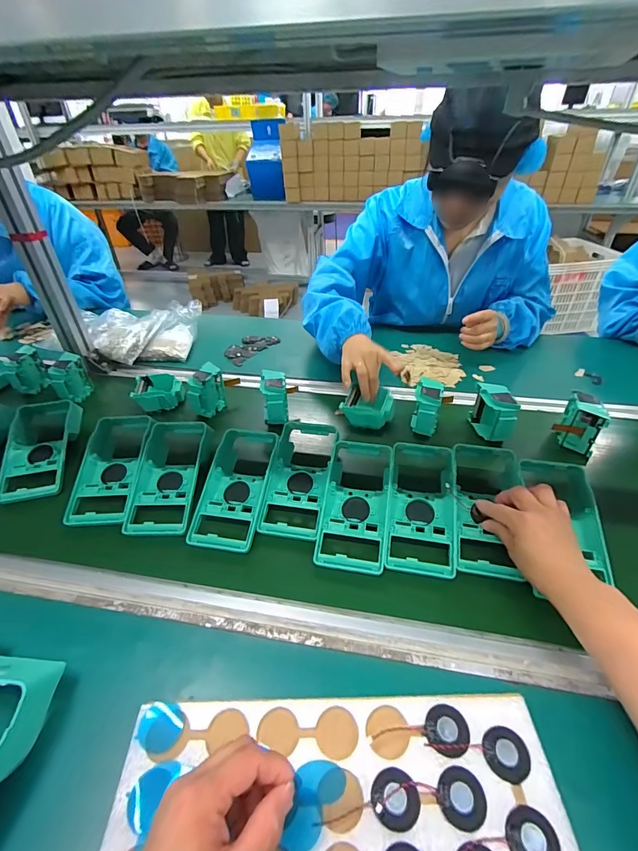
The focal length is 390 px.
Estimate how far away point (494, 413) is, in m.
0.59
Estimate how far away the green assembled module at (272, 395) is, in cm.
65.4
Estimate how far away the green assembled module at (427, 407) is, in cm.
62.0
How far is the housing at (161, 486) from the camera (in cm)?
55.2
